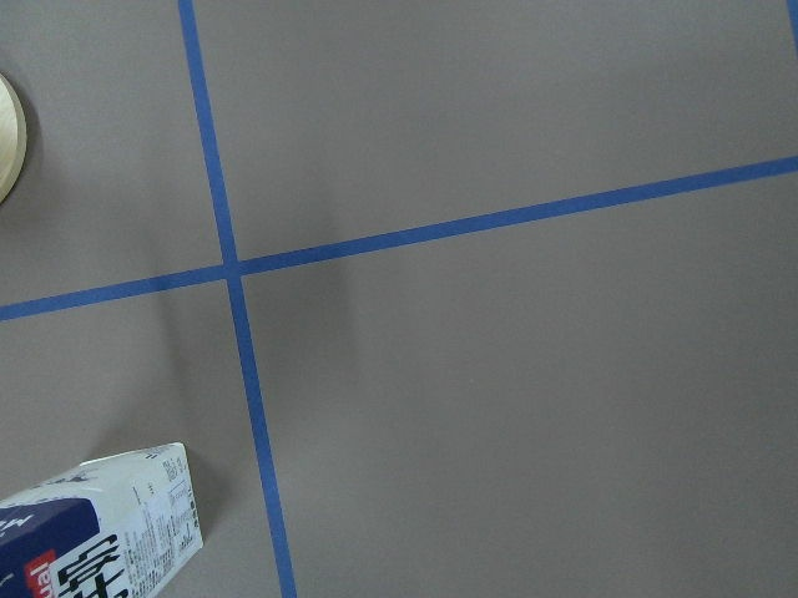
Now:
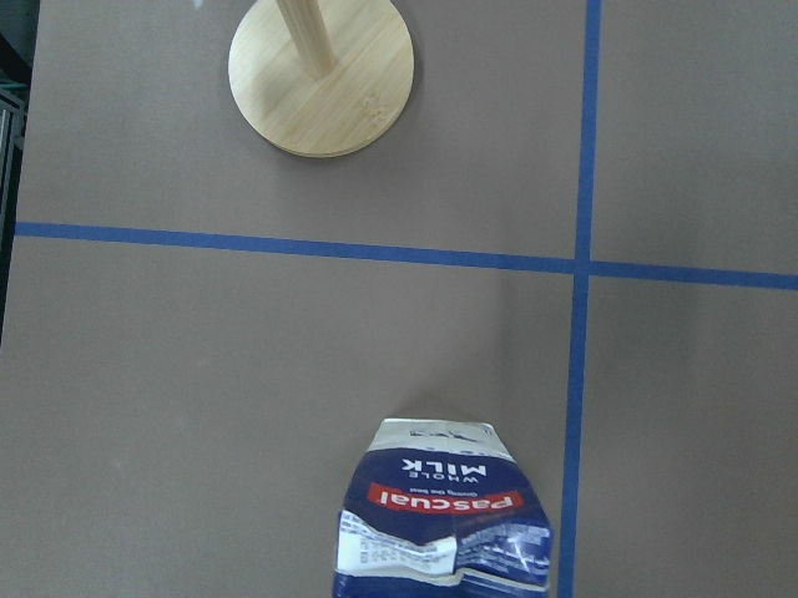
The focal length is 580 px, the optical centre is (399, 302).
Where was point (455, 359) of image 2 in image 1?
[135, 390]
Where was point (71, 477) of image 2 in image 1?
out of view
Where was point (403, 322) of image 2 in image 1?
[78, 368]
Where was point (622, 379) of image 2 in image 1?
[294, 366]
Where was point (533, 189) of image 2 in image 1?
[169, 207]
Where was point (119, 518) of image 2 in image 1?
out of view
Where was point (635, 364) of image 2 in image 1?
[302, 349]
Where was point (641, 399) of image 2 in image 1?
[315, 380]
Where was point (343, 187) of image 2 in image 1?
out of view
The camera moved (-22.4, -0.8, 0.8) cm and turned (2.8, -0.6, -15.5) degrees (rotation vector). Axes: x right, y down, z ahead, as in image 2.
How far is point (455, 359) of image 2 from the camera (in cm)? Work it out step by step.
In image 1: (135, 390)
Lens distortion: small
With the camera's turn undone = (135, 390) rotated by (-2.8, 0.6, 15.5) degrees = (123, 345)
Parallax in x = 123 − 455 = -332 px
Pixels from centre = 123 − 399 = -276 px
Depth = (focal length × move right − pixels from centre × move ahead) ÷ parallax = (580 × (-22.4) − (-276) × 0.8) ÷ (-332) = (-12992 − (-220.8)) ÷ (-332) = -12771.2 ÷ (-332) = 38.5 cm
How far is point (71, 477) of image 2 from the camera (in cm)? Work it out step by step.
In image 1: out of view, so can't triangulate
Depth by eye ≈ 38.5 cm
